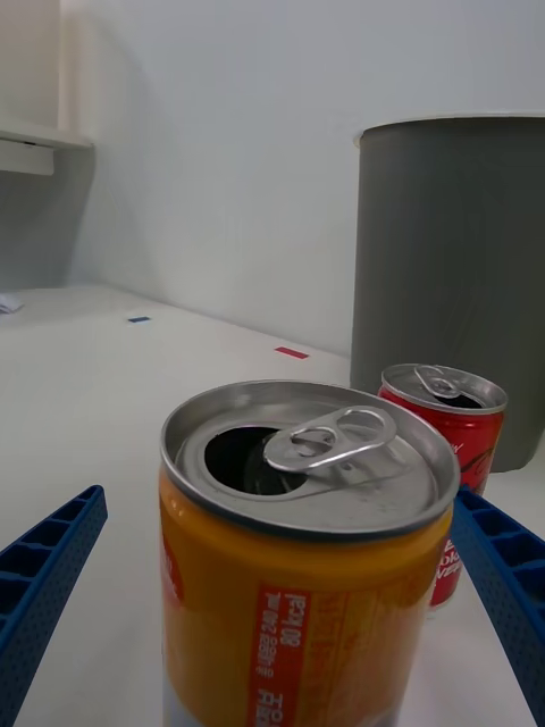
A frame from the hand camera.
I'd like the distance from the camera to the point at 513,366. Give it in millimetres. Roughly 291 millimetres from the viewpoint.
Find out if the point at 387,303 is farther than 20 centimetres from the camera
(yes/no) yes
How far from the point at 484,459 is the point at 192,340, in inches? Estimated: 17.7 inches.
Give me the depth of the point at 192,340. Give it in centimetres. Estimated at 58.2 centimetres.
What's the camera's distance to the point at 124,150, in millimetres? Roughly 736 millimetres.
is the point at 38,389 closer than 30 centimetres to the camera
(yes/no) no
